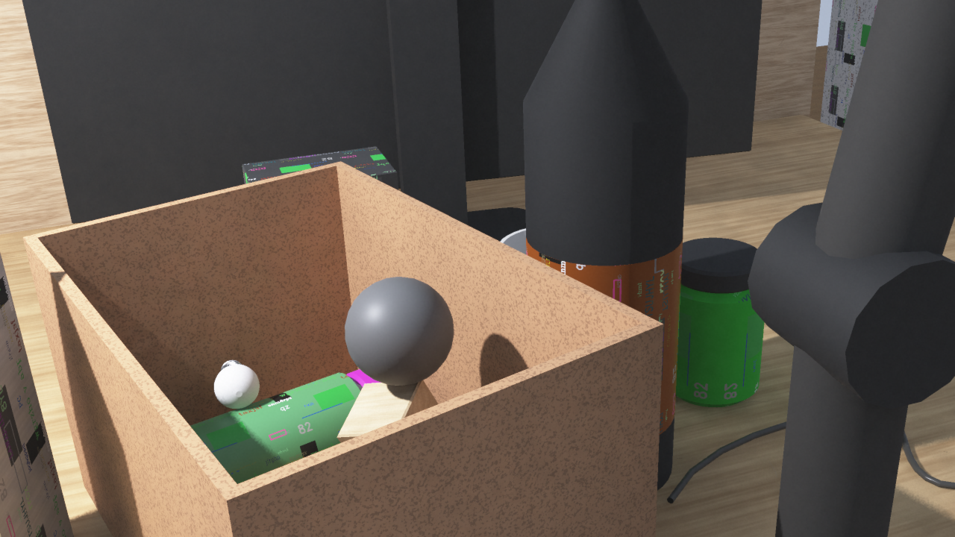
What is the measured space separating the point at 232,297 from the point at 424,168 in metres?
0.27

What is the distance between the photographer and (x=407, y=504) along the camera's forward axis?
1.253 ft

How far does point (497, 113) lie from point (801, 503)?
538mm

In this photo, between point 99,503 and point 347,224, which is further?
point 347,224

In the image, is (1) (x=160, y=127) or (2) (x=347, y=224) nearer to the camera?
(2) (x=347, y=224)

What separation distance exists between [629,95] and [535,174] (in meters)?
0.07

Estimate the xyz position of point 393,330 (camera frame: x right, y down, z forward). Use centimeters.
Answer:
(-4.0, 3.0, 48.4)

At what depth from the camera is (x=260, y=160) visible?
862 millimetres

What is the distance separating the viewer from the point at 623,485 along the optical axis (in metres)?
0.46

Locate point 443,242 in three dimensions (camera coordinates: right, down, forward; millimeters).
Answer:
(-19, -15, 564)

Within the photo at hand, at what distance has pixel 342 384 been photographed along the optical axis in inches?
23.94

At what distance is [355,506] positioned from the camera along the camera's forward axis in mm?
367

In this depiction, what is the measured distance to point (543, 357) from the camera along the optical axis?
1.673 ft

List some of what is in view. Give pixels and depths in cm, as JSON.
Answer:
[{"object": "monitor", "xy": [339, 89], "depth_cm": 85.1}, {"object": "ball", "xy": [399, 331], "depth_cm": 48.4}]

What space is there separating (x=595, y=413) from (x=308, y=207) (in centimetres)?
29.4

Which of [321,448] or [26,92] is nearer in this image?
[321,448]

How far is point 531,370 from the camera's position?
0.40m

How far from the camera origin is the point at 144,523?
0.48 metres
